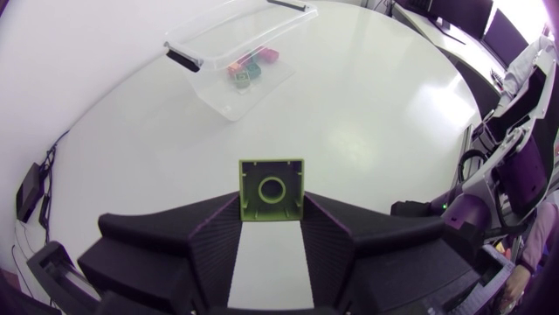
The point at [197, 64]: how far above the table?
16.3 cm

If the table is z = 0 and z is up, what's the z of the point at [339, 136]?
0.0 cm

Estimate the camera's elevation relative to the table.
33.0 cm

